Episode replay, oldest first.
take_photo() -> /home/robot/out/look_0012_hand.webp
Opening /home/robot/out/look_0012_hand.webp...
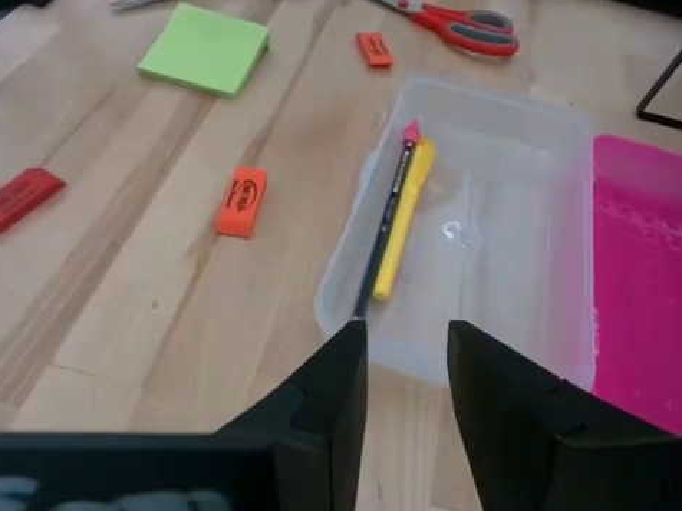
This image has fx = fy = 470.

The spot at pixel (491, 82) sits 16 inches from the camera.
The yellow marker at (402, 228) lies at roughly 11 inches from the camera.
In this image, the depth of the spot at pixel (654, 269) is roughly 12 inches.
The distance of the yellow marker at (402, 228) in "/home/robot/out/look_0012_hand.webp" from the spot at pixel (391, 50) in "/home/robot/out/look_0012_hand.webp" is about 8 inches.
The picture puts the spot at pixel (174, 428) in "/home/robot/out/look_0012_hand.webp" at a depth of 8 inches.
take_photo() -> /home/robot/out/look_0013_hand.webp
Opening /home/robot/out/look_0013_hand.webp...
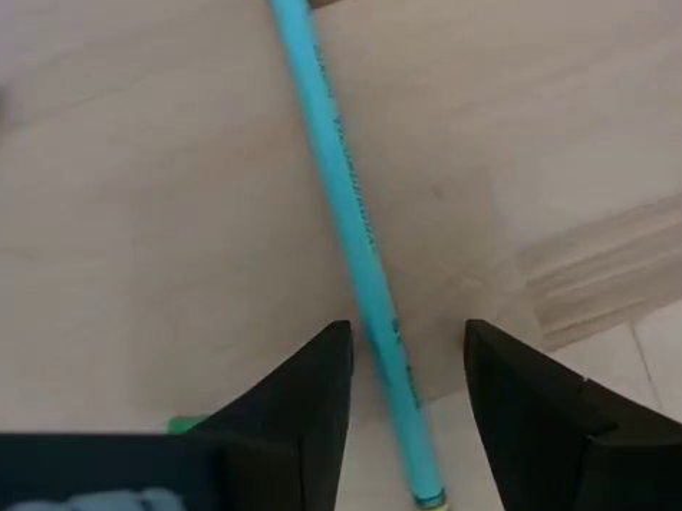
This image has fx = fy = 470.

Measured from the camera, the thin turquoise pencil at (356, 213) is 4 inches away.
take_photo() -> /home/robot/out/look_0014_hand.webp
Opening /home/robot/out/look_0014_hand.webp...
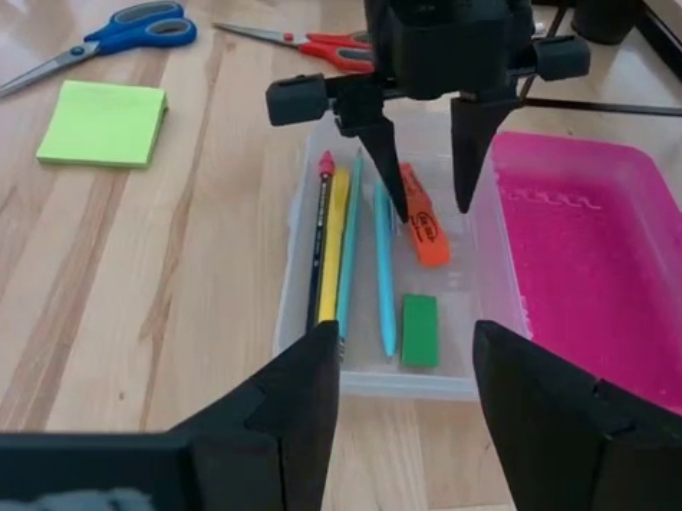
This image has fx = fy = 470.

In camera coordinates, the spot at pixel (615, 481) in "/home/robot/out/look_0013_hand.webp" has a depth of 2 inches.
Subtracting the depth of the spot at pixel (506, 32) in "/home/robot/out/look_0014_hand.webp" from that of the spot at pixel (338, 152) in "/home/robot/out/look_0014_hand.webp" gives 6 inches.
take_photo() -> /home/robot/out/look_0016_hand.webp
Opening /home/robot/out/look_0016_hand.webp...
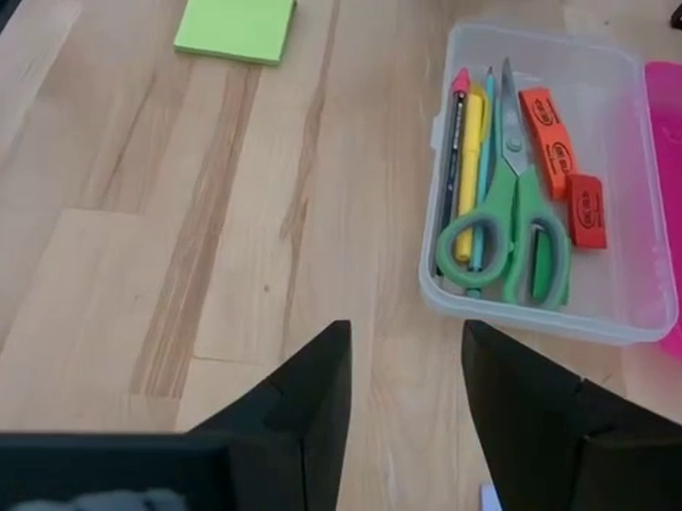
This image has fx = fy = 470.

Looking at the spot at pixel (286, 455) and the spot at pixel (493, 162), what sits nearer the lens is the spot at pixel (286, 455).
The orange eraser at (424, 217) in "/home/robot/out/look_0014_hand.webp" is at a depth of 13 inches.
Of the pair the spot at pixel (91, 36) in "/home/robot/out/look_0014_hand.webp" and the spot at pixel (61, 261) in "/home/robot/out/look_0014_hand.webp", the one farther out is the spot at pixel (91, 36) in "/home/robot/out/look_0014_hand.webp".
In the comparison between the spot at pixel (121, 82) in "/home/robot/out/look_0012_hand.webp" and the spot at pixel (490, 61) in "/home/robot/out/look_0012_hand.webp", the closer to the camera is the spot at pixel (121, 82) in "/home/robot/out/look_0012_hand.webp".
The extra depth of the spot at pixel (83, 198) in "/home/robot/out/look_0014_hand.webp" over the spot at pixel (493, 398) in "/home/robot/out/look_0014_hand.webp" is 9 inches.
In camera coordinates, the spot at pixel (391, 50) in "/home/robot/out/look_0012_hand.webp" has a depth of 16 inches.
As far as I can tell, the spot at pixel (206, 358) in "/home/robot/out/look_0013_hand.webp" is 4 inches from the camera.
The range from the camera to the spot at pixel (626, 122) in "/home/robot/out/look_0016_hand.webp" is 12 inches.
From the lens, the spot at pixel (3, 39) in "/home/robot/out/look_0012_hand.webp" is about 14 inches away.
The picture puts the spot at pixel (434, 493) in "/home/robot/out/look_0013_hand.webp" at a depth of 4 inches.
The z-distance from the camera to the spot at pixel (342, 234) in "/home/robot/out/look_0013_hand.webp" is 4 inches.
